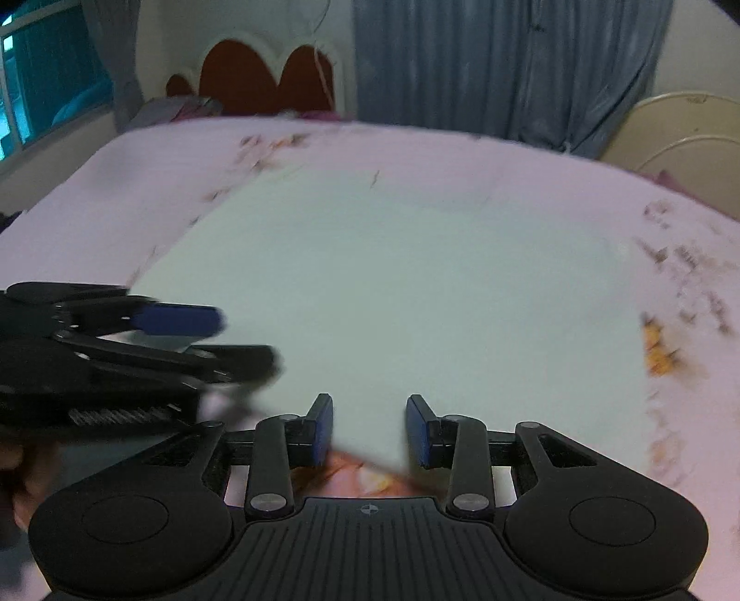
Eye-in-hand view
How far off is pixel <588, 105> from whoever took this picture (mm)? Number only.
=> 1006
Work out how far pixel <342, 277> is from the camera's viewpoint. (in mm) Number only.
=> 237
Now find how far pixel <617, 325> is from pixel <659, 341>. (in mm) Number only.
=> 77
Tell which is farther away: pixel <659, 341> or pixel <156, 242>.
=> pixel <156, 242>
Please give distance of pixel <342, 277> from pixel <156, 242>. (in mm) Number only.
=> 216
